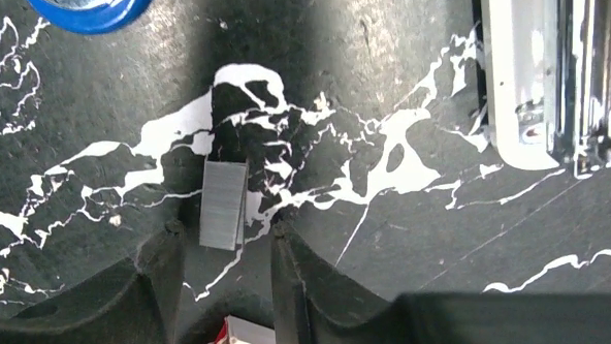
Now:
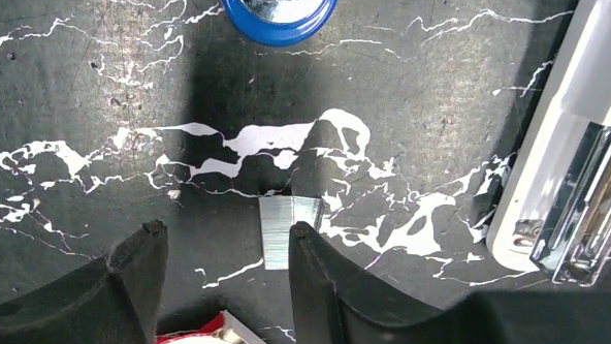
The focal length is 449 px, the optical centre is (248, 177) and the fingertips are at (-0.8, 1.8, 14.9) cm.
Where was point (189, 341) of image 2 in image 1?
out of view
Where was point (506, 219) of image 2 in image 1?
[498, 111]
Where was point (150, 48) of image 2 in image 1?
[10, 88]
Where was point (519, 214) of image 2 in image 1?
[515, 98]
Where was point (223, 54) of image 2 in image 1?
[79, 61]
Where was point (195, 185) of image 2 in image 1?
[130, 204]
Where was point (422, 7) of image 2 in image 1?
out of view
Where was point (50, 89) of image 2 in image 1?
out of view
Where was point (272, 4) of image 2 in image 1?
out of view
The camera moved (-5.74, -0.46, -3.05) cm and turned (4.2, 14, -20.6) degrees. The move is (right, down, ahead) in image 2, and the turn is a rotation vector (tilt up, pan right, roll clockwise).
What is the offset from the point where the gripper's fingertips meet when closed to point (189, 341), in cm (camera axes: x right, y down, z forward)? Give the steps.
In image 1: out of view, so can't triangulate
Depth ≈ 18.5 cm
Right of the camera = (x − centre x) × depth ÷ focal length = (189 − 248) × 18.5 ÷ 449 = -2.4 cm
Down from the camera = (y − centre y) × depth ÷ focal length = (341 − 177) × 18.5 ÷ 449 = 6.8 cm
Offset = (right, down, depth) − fingertips = (-2.4, 6.8, 18.5) − (-0.8, 1.8, 14.9) = (-1.6, 5.0, 3.6) cm
Between the fingers? no
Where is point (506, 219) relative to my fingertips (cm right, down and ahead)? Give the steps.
In image 1: (498, 111)
Lens distortion: small
With the camera's turn undone = (498, 111) rotated by (-4.2, -14, 20.6) degrees = (372, 213)
Parallax in x = 372 − 506 = -134 px
Pixels from centre = 372 − 248 = 124 px
Depth = (focal length × move right − pixels from centre × move ahead) ÷ parallax = (449 × (-5.74) − 124 × (-3.05)) ÷ (-134) = (-2577.26 − (-378.2)) ÷ (-134) = -2199.06 ÷ (-134) = 16.4 cm
Right of the camera = (x − centre x) × depth ÷ focal length = (506 − 248) × 16.4 ÷ 449 = 9.4 cm
Down from the camera = (y − centre y) × depth ÷ focal length = (219 − 177) × 16.4 ÷ 449 = 1.5 cm
Offset = (right, down, depth) − fingertips = (9.4, 1.5, 16.4) − (-0.8, 1.8, 14.9) = (10.2, -0.3, 1.5) cm
Between the fingers? no
